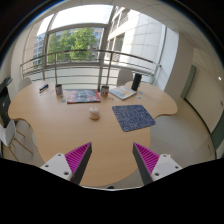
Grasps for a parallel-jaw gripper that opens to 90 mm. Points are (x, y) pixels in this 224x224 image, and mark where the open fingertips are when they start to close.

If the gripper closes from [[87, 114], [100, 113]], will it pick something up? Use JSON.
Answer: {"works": true}

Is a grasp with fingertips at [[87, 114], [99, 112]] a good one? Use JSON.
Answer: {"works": true}

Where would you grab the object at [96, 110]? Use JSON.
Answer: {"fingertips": [[87, 113], [100, 114]]}

